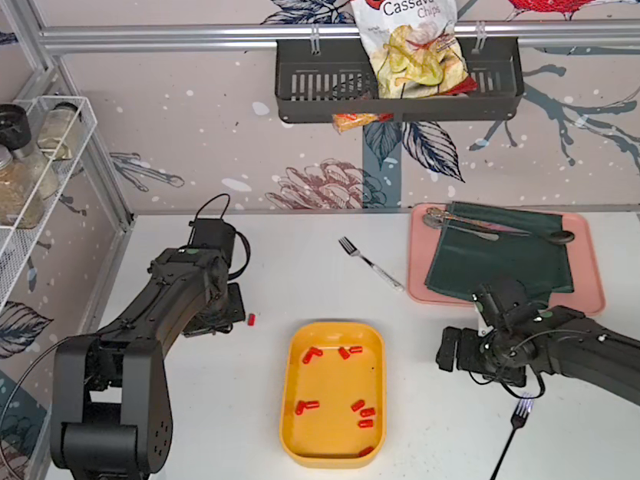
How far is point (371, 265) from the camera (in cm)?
113.2
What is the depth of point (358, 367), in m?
0.979
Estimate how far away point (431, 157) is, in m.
1.203
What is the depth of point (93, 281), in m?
1.169
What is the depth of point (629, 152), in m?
1.200
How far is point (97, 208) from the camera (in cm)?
119.6
